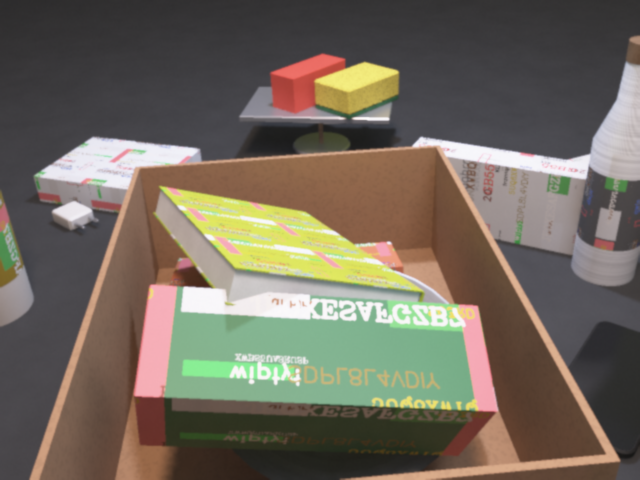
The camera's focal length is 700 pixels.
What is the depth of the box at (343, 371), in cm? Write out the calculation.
True size: about 20.3 cm
Endpoints: (138, 365), (491, 377)
Size in pixels = sqrt((491 - 138)^2 + (377 - 365)^2) = 353 px
Depth = focal length * true size / size in pixels = 700 * 20.3 / 353 = 40.3 cm
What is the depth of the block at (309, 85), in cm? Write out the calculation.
True size: about 5.6 cm
Endpoints: (301, 62), (315, 102)
Size in pixels = sqrt((315 - 301)^2 + (102 - 62)^2) = 42 px
Depth = focal length * true size / size in pixels = 700 * 5.6 / 42 = 93.3 cm
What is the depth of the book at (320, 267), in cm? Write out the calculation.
True size: about 17.5 cm
Endpoints: (176, 242), (413, 284)
Size in pixels = sqrt((413 - 176)^2 + (284 - 242)^2) = 241 px
Depth = focal length * true size / size in pixels = 700 * 17.5 / 241 = 50.8 cm
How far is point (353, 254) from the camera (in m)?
0.525
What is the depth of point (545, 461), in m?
0.355
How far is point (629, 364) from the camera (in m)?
0.576
